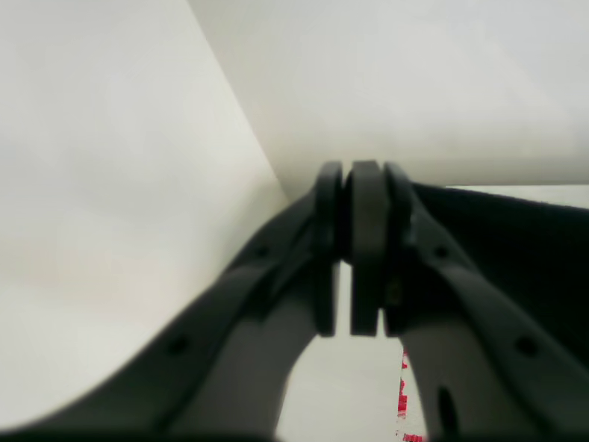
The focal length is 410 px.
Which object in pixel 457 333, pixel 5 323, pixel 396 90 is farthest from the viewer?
pixel 396 90

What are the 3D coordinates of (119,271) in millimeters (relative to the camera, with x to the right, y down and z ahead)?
(-203, 59, 520)

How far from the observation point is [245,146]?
0.701m

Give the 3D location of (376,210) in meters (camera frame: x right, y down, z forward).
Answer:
(0.020, -0.002, 0.096)

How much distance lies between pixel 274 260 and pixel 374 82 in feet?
1.873

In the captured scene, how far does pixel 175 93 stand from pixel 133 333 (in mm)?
317

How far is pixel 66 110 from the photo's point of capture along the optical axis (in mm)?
467

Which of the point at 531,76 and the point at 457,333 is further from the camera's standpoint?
the point at 531,76

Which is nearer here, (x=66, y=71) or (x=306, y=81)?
(x=66, y=71)

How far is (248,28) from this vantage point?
1.952 ft

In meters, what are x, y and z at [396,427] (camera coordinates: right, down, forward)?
(0.114, 0.229, 0.442)

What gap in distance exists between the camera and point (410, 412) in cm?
44.4

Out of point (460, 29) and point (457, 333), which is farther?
point (460, 29)

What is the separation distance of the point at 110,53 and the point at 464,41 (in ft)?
1.435

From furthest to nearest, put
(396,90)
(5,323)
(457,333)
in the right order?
(396,90)
(5,323)
(457,333)

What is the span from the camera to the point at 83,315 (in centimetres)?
48.7

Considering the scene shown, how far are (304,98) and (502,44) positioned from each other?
1.006 ft

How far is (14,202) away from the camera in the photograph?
1.410 ft

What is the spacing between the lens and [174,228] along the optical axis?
58.6cm

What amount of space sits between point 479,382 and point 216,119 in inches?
24.88

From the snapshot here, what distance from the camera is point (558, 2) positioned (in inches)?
17.09

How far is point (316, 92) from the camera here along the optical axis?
64.4cm

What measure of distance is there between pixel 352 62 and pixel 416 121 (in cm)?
13.5
